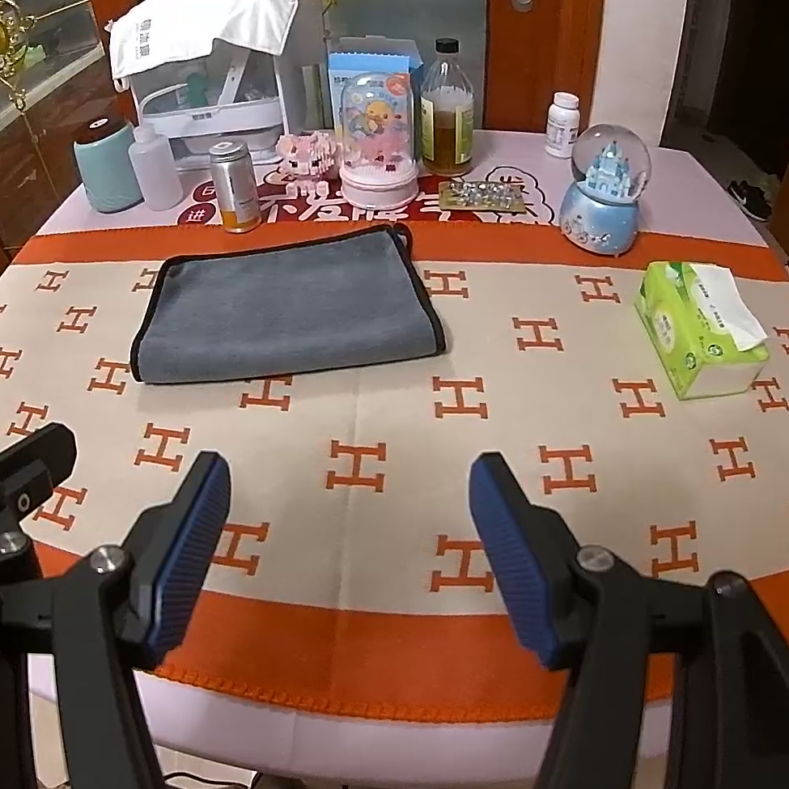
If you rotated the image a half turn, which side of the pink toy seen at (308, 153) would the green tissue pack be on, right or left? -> left
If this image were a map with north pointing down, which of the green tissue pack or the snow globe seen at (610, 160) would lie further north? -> the green tissue pack
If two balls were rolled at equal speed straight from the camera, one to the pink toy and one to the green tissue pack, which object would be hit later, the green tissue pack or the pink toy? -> the pink toy
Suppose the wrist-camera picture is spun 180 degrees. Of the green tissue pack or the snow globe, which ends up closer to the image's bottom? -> the snow globe
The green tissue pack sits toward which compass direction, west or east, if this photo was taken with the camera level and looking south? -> west
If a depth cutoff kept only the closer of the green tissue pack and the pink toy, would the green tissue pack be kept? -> yes
